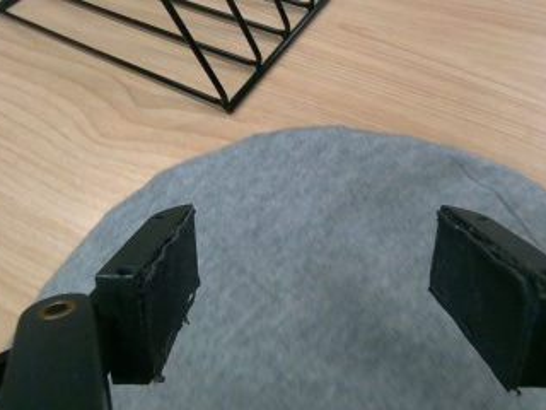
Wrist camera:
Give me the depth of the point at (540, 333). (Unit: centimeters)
6.4 cm from the camera.
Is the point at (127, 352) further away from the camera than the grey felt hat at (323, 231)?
No
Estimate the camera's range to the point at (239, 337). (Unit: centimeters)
It's 13.4 cm away.
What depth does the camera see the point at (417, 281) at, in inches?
It's 5.5 in away.
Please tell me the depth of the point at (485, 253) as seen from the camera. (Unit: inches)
3.0 in or so.
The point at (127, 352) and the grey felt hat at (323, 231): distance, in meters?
It comes to 0.097 m.
